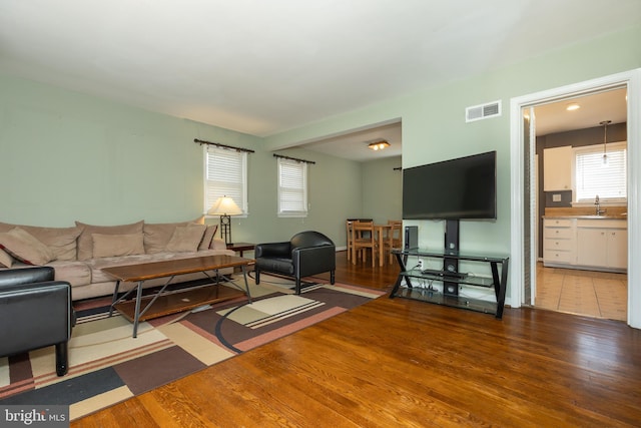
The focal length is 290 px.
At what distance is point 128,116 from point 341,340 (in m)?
4.33

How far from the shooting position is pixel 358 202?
8.62 m

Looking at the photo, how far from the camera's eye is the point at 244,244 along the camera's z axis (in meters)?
5.31

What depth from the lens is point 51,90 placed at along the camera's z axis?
3.70 m

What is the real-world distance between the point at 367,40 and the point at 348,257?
4.65 metres

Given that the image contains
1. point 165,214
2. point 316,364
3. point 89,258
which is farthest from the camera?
point 165,214

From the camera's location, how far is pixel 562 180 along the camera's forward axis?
18.6ft

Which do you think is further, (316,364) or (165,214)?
(165,214)

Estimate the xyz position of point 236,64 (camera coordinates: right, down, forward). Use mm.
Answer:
(-885, -1579, 3109)

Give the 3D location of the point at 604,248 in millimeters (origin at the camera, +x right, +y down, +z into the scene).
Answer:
(4649, 557, 4812)

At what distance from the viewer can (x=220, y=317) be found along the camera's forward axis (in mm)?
2867

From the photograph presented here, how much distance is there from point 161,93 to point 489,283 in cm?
452

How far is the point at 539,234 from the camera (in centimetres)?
590

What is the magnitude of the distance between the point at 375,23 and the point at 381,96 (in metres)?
1.60

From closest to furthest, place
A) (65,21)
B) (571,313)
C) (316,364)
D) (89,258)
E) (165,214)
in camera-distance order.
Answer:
(316,364), (65,21), (571,313), (89,258), (165,214)

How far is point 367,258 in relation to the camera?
6633 mm

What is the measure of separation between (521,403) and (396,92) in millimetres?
3482

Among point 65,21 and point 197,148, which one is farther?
point 197,148

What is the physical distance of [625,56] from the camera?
257 cm

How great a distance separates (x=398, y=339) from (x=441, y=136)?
250cm

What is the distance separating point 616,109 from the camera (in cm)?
448

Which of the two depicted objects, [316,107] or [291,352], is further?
[316,107]

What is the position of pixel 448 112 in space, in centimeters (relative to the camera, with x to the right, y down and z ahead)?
(156, -123, 359)
